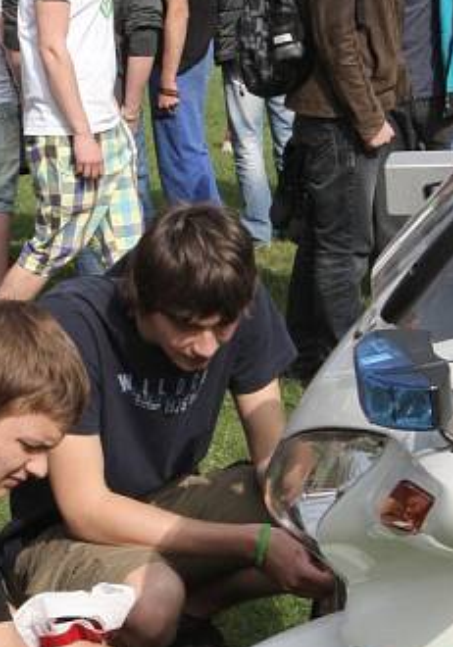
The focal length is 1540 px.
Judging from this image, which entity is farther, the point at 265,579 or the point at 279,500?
the point at 265,579

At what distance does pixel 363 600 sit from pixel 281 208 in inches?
129

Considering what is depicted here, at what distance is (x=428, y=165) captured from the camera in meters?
2.95

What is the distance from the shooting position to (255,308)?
3430 mm

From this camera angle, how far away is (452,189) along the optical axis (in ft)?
8.51

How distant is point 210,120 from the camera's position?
12413 millimetres

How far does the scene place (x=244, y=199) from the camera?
24.5ft

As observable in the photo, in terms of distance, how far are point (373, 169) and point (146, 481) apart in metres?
2.21

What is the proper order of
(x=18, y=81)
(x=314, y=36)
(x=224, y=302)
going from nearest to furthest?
(x=224, y=302)
(x=314, y=36)
(x=18, y=81)

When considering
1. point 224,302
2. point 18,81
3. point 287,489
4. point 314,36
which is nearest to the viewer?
point 287,489

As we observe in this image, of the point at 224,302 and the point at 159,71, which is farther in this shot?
the point at 159,71

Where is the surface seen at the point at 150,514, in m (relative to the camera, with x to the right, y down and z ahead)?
(-0.16, 0.40, 3.22)

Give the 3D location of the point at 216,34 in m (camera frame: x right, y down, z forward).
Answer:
(-0.05, -1.57, 8.35)

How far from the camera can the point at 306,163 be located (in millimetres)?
5309

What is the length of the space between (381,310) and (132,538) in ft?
3.44

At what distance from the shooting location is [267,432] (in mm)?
3496

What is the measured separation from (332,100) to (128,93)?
5.79ft

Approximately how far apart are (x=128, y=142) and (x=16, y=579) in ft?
9.62

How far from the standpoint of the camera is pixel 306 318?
18.1 feet

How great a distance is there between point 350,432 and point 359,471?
0.06 m

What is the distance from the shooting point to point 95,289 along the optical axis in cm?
327

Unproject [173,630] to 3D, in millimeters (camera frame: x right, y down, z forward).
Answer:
(-111, 640, 3204)

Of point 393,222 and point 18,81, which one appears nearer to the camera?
point 393,222
